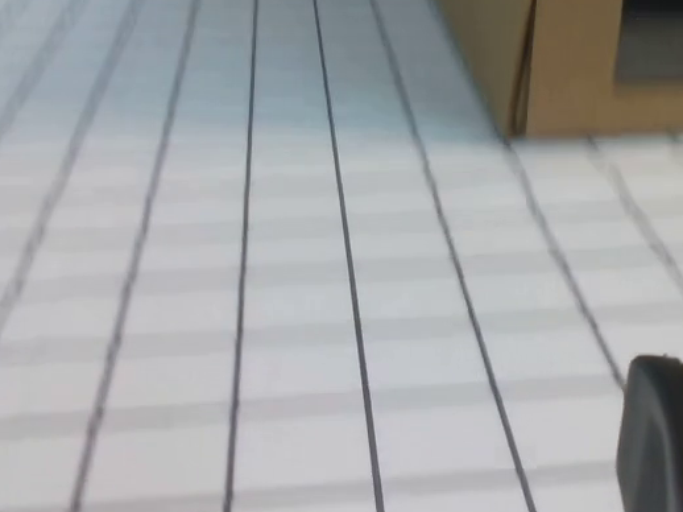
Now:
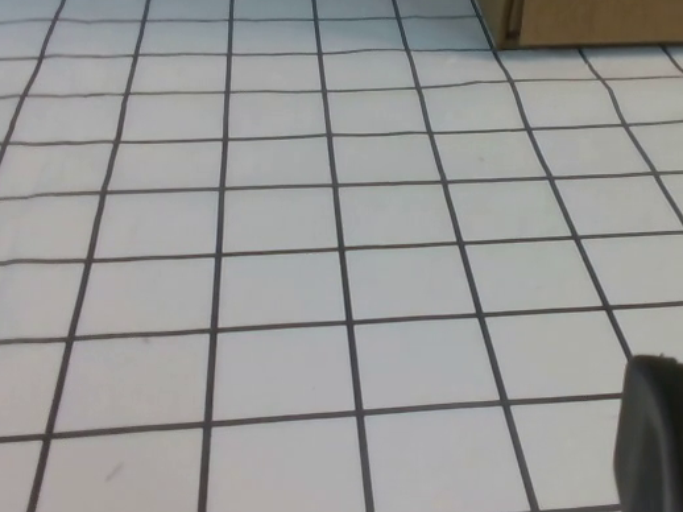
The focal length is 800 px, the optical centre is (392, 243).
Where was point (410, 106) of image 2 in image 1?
[422, 190]
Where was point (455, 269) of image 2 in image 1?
[467, 337]
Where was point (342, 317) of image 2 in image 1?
[359, 387]
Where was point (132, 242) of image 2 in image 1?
[156, 320]
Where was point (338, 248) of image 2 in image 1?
[354, 323]
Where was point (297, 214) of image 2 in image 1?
[315, 291]
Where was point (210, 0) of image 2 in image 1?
[230, 99]
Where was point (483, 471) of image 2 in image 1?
out of view
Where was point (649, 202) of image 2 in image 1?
[656, 275]
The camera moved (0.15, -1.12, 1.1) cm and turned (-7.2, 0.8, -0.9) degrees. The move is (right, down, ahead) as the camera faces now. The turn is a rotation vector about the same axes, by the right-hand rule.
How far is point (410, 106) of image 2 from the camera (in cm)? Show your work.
In image 1: (422, 190)
Lens distortion: small
Corrected for the turn = (422, 190) rotated by (7.2, -0.8, 0.9) degrees = (413, 88)
Parallax in y = 88 - 106 = -18 px
Pixels from centre = 88 - 243 = -155 px
Depth = (focal length * move down - pixels from centre * move ahead) / parallax = (800 * (-1.12) - (-155) * 1.1) / (-18) = (-896 - (-170.5)) / (-18) = -725.5 / (-18) = 40.3 cm
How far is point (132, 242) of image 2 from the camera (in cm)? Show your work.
In image 1: (156, 320)
Lens distortion: small
Corrected for the turn = (156, 320) rotated by (7.2, -0.8, 0.9) degrees = (144, 216)
Parallax in y = 216 - 242 = -26 px
Pixels from centre = 216 - 243 = -27 px
Depth = (focal length * move down - pixels from centre * move ahead) / parallax = (800 * (-1.12) - (-27) * 1.1) / (-26) = (-896 - (-29.7)) / (-26) = -866.3 / (-26) = 33.3 cm
